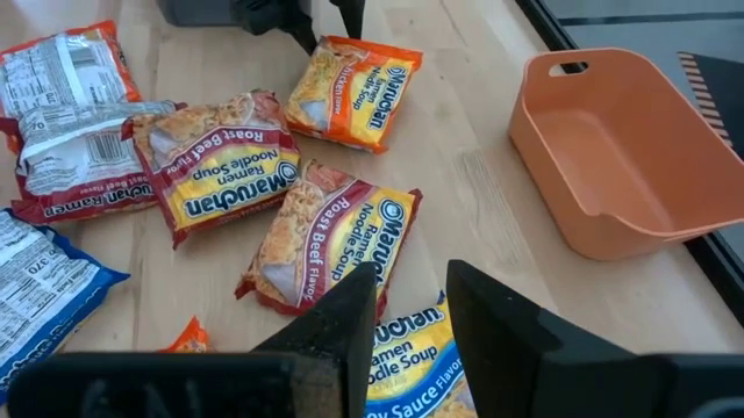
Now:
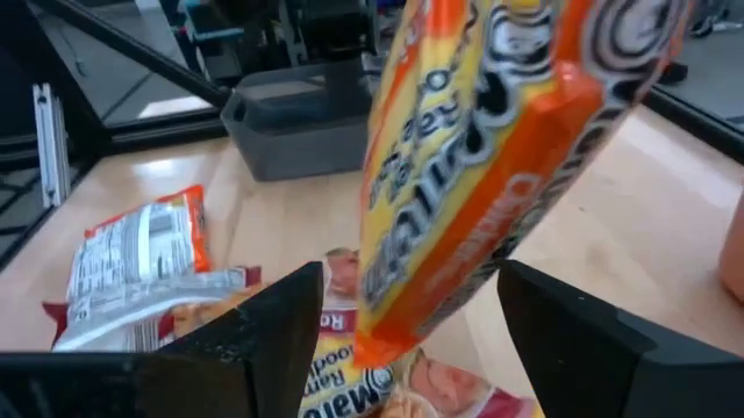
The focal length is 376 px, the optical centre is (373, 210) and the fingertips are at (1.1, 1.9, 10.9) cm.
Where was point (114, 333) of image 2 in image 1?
[77, 140]
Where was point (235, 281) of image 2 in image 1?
[168, 110]
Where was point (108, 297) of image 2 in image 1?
[59, 114]
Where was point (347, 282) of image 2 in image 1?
[265, 111]
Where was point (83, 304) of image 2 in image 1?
[36, 118]
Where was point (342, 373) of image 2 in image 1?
[262, 167]
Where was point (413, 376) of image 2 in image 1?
[308, 172]
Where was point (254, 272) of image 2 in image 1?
[181, 105]
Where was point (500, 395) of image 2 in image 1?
[359, 182]
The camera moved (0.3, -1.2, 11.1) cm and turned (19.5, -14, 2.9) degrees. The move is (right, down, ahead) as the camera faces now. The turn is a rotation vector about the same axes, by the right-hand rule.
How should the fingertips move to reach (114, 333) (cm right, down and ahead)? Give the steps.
In image 1: (77, 140)
Lens distortion: small
Without the rotation = (77, 140) rotated by (-19.5, 14, -2.9) degrees = (204, 281)
Parallax in x = 204 - 114 = 90 px
Pixels from centre = 204 - 373 = -169 px
Depth = (focal length · move right - pixels from centre · move ahead) / parallax = (376 · 0.3 - (-169) · 11.1) / 90 = (112.8 - (-1875.9)) / 90 = 1988.7 / 90 = 22.1 cm
Right of the camera ≈ -15.4 cm
Down from the camera ≈ 7.3 cm
From the fingertips = (right, down, depth) - fingertips = (-15.4, 7.3, 22.1) - (1.1, 1.9, 10.9) = (-16.5, 5.4, 11.2) cm
Would closing now pinch that exact spot? no
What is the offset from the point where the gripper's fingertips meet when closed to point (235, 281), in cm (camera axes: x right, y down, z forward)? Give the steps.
In image 1: (168, 110)
Lens distortion: small
Without the rotation = (168, 110) rotated by (-19.5, 14, -2.9) degrees = (278, 251)
Parallax in x = 278 - 235 = 43 px
Pixels from centre = 278 - 373 = -95 px
Depth = (focal length · move right - pixels from centre · move ahead) / parallax = (376 · 0.3 - (-95) · 11.1) / 43 = (112.8 - (-1054.5)) / 43 = 1167.3 / 43 = 27.1 cm
Right of the camera = (x - centre x) · depth / focal length = (235 - 373) · 27.1 / 376 = -9.9 cm
Down from the camera = (y - centre y) · depth / focal length = (281 - 210) · 27.1 / 376 = 5.1 cm
From the fingertips = (right, down, depth) - fingertips = (-9.9, 5.1, 27.1) - (1.1, 1.9, 10.9) = (-11.0, 3.2, 16.2) cm
Would closing now pinch that exact spot? no
